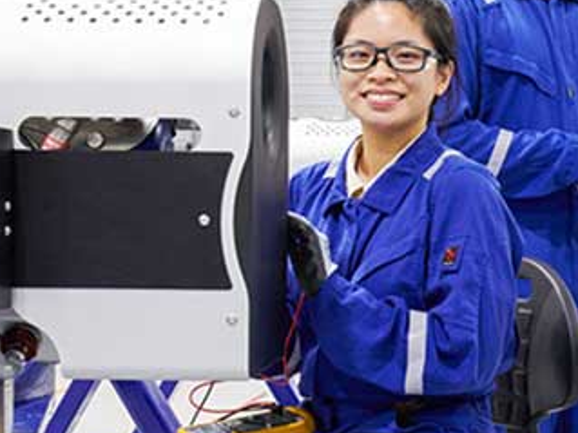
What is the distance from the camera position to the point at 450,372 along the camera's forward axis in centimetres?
196

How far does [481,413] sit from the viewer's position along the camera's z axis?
205 cm

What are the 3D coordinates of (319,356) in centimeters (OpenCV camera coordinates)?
(4, 19, 210)

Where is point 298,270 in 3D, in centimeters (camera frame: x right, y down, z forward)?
(1, 7, 204)

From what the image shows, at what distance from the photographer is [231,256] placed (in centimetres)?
204

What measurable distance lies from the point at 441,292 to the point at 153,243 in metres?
0.38

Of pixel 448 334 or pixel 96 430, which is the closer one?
pixel 448 334

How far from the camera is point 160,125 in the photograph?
2236 millimetres

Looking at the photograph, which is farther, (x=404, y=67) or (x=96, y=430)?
(x=96, y=430)

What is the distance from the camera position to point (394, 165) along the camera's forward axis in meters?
2.15

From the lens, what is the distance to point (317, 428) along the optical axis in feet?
6.94

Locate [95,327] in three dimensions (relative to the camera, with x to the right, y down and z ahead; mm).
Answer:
(-249, 145, 2091)

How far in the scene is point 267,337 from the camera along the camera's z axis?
208cm

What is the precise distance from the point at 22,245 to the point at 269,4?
0.45 m

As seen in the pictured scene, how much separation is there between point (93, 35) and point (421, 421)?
66 centimetres

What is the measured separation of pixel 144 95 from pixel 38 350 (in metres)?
0.50

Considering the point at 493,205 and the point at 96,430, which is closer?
the point at 493,205

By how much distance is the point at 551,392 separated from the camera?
6.82 feet

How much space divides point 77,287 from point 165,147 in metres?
0.26

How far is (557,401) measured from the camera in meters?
2.09

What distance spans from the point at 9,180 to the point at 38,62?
6.2 inches
